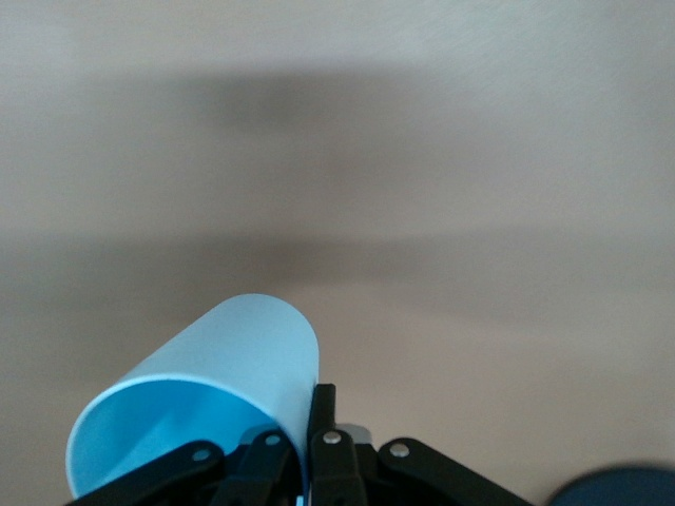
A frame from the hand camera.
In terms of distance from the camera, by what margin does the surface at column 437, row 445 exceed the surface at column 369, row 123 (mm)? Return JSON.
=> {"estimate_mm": 110}
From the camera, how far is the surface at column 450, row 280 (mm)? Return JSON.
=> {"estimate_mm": 283}
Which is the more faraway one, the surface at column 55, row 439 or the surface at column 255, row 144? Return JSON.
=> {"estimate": "surface at column 55, row 439"}
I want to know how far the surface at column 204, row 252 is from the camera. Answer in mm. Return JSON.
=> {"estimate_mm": 289}
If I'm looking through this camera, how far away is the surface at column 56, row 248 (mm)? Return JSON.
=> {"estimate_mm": 297}
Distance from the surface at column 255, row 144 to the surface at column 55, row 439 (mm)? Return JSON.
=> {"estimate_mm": 359}
